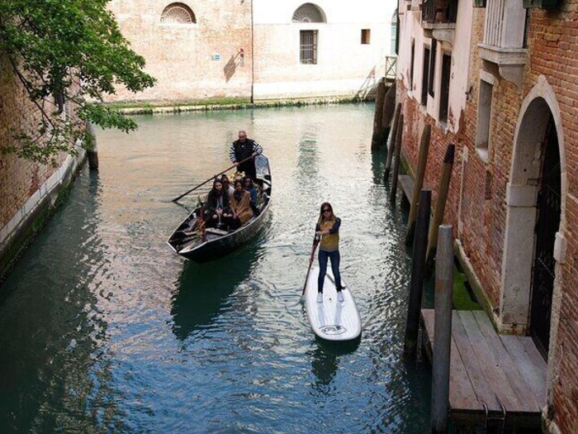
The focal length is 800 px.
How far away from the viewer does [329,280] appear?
10.1 meters

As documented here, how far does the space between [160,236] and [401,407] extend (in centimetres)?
635

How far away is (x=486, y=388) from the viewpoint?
637 cm

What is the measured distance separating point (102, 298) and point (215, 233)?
6.43 ft

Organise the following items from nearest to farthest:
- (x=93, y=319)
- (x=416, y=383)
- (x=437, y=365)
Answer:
(x=437, y=365), (x=416, y=383), (x=93, y=319)

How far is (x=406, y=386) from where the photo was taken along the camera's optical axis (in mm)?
7825

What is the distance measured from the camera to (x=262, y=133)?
23032 millimetres

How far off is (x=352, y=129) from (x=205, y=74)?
7.11 meters

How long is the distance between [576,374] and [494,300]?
2.45 m

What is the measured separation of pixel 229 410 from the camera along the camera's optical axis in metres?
7.43

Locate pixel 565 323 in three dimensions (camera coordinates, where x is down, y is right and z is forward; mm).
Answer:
(763, 1979, 5707)

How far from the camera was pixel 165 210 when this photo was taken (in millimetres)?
14376

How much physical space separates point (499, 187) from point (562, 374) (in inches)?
100

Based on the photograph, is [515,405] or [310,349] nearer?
[515,405]

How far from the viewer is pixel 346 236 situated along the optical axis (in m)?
12.9

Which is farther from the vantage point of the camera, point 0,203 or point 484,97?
point 0,203

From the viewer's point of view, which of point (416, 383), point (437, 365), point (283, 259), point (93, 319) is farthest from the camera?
point (283, 259)

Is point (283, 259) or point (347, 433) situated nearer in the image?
point (347, 433)

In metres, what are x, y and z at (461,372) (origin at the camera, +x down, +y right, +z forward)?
(1.29, 1.44, 6.62)

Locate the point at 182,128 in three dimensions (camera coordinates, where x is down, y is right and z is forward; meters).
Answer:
(-2.61, -3.14, 23.60)

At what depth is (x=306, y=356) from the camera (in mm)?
8532

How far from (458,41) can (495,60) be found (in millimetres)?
3682

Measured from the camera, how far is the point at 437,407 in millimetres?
6106
